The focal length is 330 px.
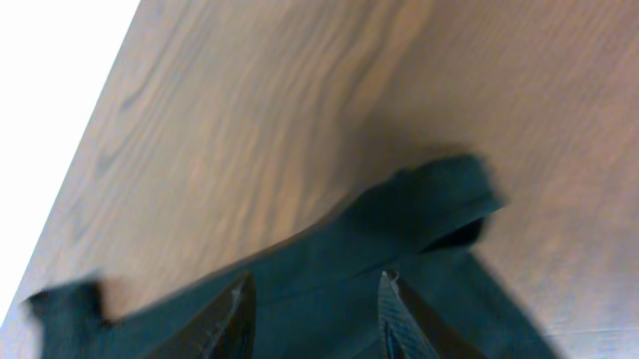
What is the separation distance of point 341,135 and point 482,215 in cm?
9.8

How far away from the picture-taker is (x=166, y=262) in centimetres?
29.3

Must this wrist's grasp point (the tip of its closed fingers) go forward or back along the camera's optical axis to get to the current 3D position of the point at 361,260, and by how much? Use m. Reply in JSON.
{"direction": "forward", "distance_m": 0.104}

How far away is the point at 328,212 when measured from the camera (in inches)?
8.45

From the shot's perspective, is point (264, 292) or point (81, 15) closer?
point (264, 292)

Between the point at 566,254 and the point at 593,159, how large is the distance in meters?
0.046

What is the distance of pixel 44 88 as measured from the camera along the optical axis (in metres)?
0.368

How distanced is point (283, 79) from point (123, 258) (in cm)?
24.7

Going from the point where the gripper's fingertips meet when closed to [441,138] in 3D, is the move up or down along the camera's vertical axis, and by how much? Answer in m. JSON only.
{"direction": "up", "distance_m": 0.058}

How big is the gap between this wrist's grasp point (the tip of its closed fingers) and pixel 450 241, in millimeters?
107

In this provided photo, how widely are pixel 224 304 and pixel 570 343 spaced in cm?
15.7

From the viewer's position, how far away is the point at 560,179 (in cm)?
15.4

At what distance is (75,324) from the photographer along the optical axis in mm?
361

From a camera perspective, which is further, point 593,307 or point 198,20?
point 198,20

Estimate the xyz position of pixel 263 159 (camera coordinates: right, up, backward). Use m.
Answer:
(-0.041, 0.015, -0.250)

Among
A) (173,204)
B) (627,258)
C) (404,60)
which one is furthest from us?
(173,204)

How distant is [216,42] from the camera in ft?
0.980

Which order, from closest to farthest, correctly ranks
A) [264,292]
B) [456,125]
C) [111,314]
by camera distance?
[456,125]
[264,292]
[111,314]

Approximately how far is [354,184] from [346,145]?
2.7cm

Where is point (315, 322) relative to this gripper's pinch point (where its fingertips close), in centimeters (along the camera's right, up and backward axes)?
(-0.1, -5.9, -11.4)

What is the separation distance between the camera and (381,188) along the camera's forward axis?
19.8cm

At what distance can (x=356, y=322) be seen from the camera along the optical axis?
194mm

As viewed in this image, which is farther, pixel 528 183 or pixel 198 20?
pixel 198 20

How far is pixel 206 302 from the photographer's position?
0.855 ft

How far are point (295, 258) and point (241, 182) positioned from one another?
0.077m

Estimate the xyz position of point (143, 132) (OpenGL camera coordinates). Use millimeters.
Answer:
(-183, 49, -341)

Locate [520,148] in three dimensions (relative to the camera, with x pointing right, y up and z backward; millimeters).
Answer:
(104, 15, -164)
